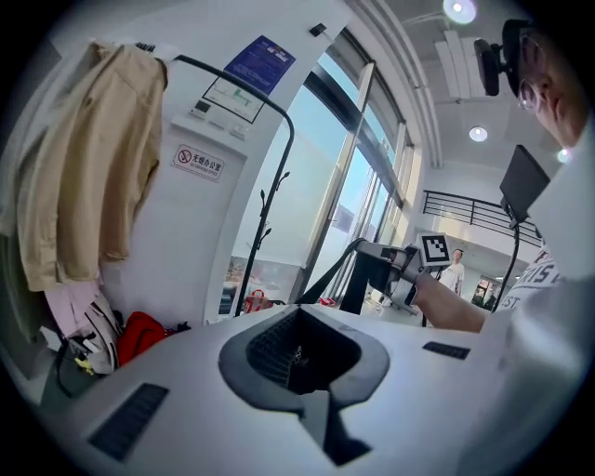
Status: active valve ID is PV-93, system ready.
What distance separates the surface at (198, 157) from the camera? 0.56 m
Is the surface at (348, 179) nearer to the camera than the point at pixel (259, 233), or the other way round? the point at pixel (259, 233)
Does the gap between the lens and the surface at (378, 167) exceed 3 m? no
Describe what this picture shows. A tilted fisheye view of a bright indoor space shows hanging clothes, a wall with signs, tall windows, and a person with glasses at the right reaching out an arm near a device with a black-and-white square marker.
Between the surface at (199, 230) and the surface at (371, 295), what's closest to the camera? the surface at (199, 230)
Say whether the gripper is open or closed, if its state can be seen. It can't be told clearly from this view.
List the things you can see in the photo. Hanging clothes, bags, wall signs, tall windows, ceiling lights, a railing, a dark screen, a square marker and people are in view.
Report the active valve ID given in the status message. PV-93
